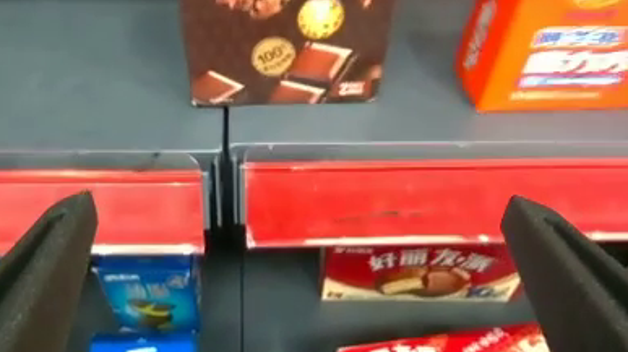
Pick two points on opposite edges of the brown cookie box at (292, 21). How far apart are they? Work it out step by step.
Physical span ≈ 9.1 cm
Edges: (180, 21), (391, 21)
Span in pixels = 391 − 180 = 211 px
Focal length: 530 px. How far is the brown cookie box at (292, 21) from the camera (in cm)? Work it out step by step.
Distance from the camera = focal length × physical span / span in pixels = 530 × 9.1 / 211 = 22.9 cm
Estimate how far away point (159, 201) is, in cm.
24.2
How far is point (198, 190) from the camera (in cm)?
24.1
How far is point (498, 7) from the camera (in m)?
0.229
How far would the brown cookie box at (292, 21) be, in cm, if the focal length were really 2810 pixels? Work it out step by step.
Distance from the camera = focal length × physical span / span in pixels = 2810 × 9.1 / 211 = 121.2 cm
